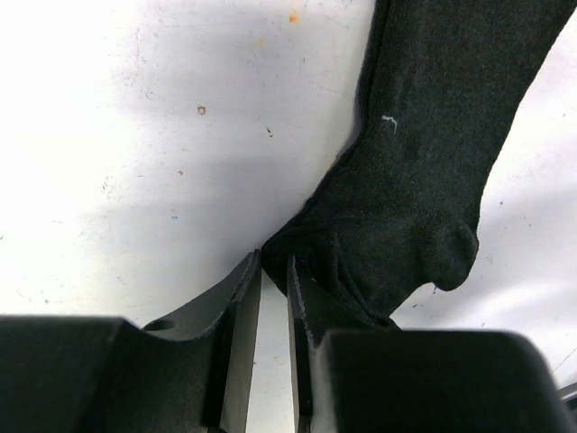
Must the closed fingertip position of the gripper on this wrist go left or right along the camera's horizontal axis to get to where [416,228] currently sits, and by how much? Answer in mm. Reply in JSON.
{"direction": "right", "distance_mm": 68}

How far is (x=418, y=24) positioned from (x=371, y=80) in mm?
25

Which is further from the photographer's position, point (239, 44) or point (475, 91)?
point (475, 91)

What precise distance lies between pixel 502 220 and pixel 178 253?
0.188 meters

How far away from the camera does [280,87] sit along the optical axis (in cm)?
12.6

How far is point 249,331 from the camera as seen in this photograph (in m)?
0.107

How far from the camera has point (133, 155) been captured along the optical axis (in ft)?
0.383

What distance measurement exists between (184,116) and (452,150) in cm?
12.0

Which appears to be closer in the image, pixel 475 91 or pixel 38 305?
pixel 38 305

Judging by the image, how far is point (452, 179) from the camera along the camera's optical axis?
0.170m

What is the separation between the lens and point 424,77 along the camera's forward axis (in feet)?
0.462

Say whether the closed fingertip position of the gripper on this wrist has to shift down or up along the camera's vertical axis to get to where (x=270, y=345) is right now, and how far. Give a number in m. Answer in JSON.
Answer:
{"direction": "down", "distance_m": 0.047}

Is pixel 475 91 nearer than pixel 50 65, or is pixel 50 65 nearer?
pixel 50 65

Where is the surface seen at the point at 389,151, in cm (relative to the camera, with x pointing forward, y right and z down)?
(14.7, 4.3, -2.8)

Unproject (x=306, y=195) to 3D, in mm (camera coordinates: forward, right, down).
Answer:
(150, 8, -10)

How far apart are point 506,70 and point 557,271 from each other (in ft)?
0.616

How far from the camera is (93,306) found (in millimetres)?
134

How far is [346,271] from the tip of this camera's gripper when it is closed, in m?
0.036

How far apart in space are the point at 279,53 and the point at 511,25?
10.3 cm

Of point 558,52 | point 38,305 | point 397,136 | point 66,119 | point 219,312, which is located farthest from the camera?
point 558,52

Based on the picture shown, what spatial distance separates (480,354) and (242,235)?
119mm

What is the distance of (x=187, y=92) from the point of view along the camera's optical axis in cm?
11.5

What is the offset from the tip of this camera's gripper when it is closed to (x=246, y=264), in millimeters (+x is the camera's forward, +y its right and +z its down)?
(-24, -8, -1)

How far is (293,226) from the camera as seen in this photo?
0.150 meters

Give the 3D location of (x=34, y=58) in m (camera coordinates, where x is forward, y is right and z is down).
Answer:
(0.096, -0.070, -0.044)

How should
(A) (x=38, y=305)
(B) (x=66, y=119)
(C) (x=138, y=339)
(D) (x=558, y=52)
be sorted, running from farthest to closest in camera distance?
1. (D) (x=558, y=52)
2. (A) (x=38, y=305)
3. (B) (x=66, y=119)
4. (C) (x=138, y=339)

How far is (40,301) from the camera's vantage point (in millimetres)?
125
